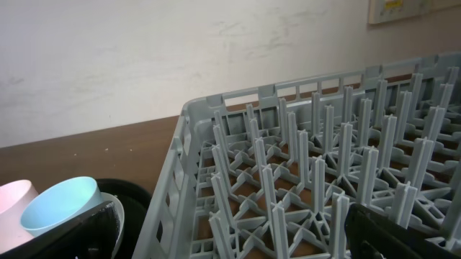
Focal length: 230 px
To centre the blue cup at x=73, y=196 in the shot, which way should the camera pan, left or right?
Left.
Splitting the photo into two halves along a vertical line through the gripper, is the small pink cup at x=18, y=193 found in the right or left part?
Left.
